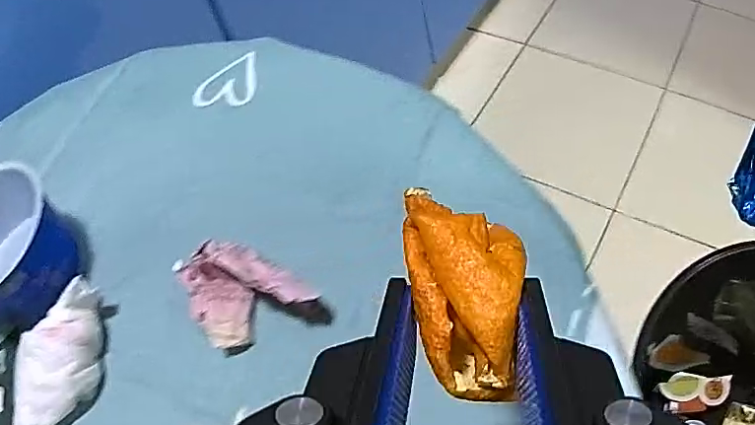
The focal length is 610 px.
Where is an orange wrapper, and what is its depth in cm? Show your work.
Pixel: (466, 294)
Endpoints: (465, 213), (465, 398)
Apparent span = 398 - 213 = 185 px
Physical span ≈ 3.6 cm
Distance from the camera = focal length · physical span / apparent span = 610 · 3.6 / 185 = 11.9 cm
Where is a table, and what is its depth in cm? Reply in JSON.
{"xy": [308, 174], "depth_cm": 31.1}
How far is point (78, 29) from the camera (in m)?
0.46
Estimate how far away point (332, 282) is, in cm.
27.2
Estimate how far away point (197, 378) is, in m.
0.25
